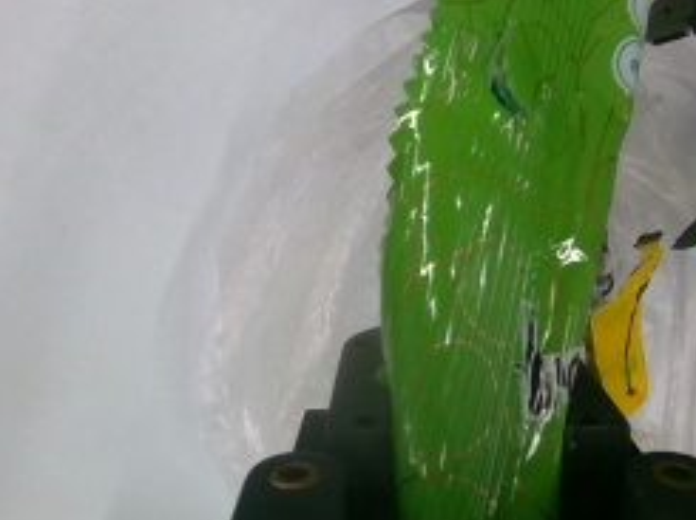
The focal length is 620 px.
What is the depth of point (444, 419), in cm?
7.9
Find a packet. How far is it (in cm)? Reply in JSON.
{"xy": [492, 296], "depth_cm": 7.9}
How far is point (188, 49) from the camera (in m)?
0.361
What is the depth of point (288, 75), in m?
0.368
